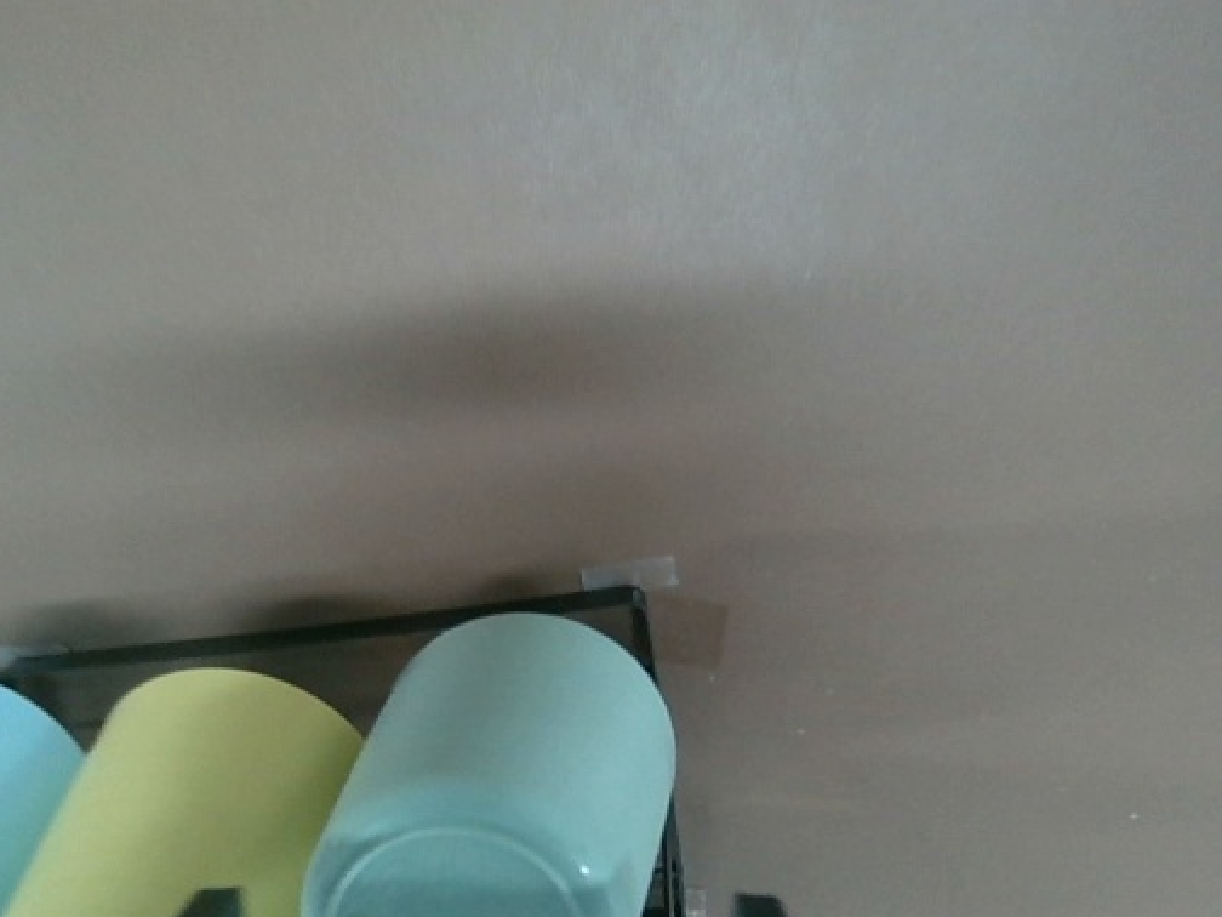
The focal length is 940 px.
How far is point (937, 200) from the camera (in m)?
0.259
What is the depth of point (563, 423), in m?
0.288
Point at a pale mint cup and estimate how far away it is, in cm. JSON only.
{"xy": [493, 835], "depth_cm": 15.0}
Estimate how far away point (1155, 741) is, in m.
0.315
